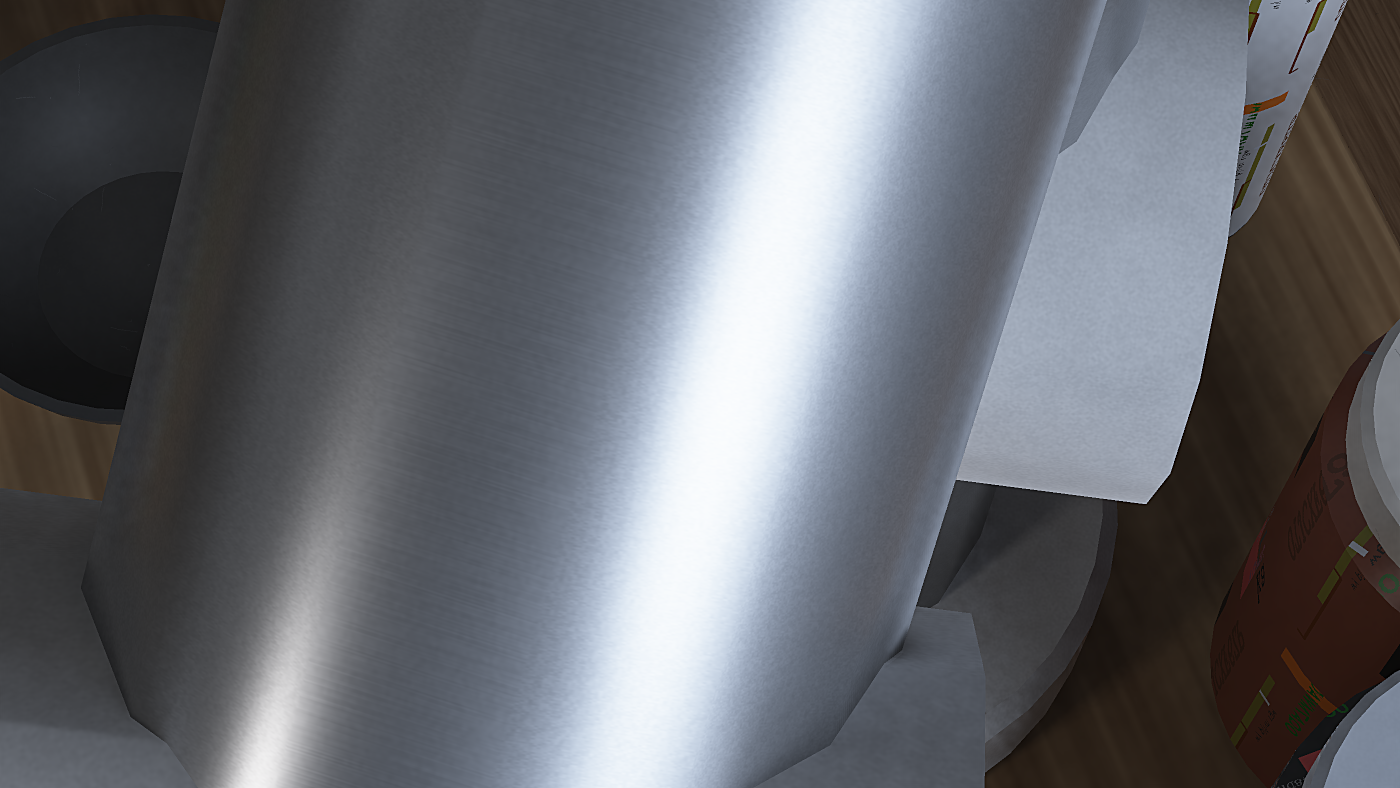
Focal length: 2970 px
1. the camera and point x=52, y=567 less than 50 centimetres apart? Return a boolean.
true
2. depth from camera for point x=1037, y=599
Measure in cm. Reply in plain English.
Roughly 64 centimetres.
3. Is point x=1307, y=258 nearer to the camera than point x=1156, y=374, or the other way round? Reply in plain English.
Point x=1156, y=374.
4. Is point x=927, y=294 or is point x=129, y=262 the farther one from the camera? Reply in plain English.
Point x=129, y=262, it's more distant.
